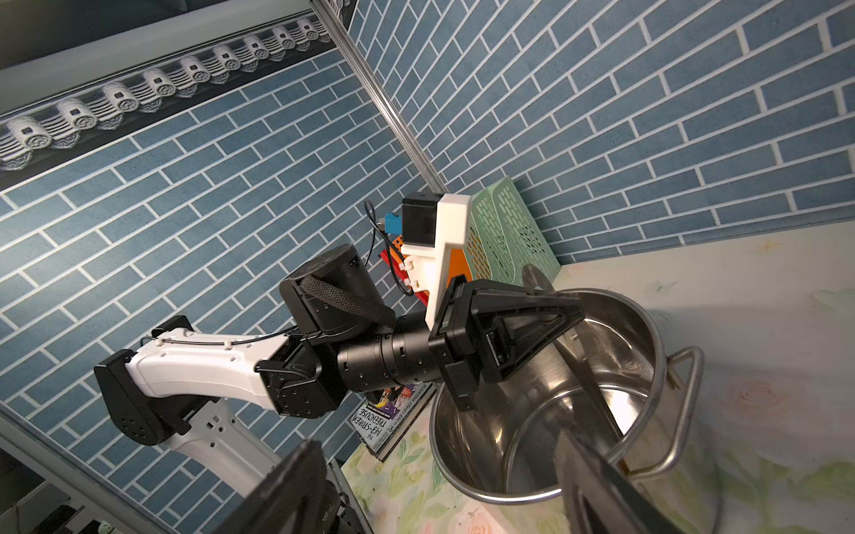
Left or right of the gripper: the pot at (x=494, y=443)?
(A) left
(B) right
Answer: (B) right
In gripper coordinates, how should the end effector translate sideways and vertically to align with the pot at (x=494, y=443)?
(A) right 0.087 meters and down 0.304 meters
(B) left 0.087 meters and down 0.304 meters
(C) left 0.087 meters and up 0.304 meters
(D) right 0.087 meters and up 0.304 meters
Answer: (A) right 0.087 meters and down 0.304 meters
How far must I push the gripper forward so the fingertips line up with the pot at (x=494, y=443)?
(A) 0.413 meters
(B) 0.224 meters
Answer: (B) 0.224 meters
